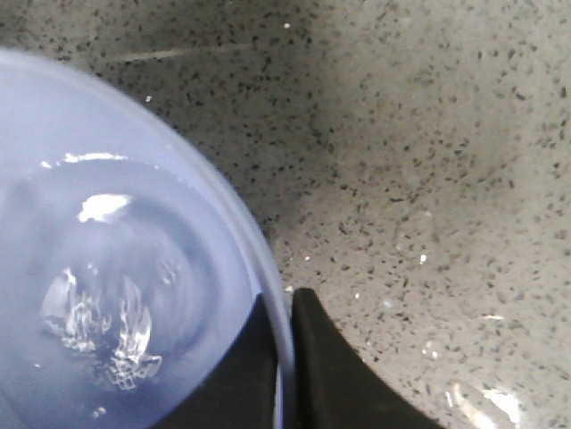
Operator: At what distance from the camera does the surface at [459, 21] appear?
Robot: Around 14.9 centimetres.
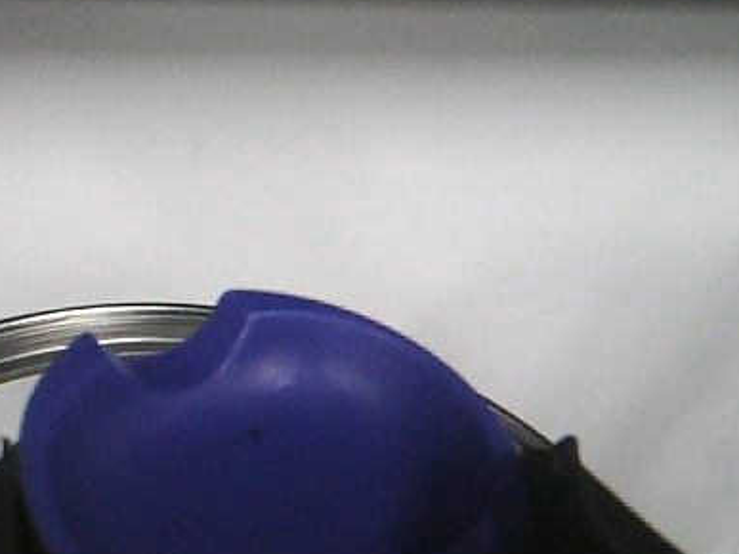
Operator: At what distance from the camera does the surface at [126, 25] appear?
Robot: Around 26.7 centimetres.
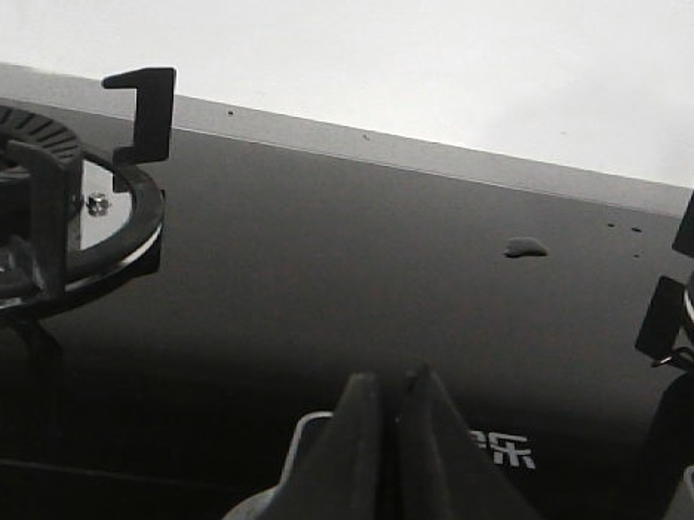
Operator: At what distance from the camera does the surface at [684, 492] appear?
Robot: Around 18.3 centimetres.
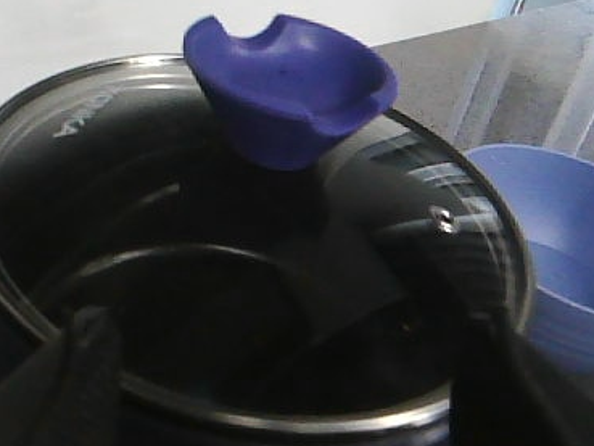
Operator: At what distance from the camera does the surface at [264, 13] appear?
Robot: Around 58.7 centimetres.
